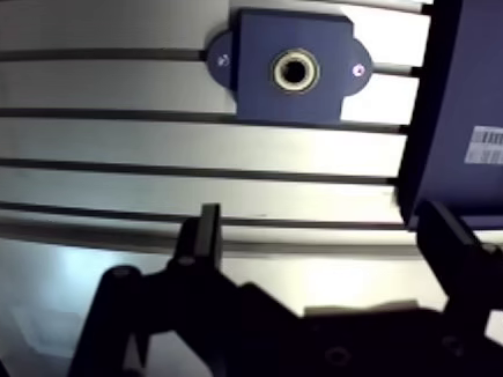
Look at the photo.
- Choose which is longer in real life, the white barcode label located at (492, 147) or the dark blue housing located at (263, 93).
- The dark blue housing
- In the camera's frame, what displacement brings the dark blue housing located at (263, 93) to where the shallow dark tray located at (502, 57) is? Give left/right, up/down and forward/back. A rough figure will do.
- 0.19 m right, then 0.04 m up, then 0.00 m back
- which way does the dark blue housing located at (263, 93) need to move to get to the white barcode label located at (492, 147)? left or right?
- Right
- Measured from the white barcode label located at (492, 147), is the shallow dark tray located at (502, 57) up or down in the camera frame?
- Up
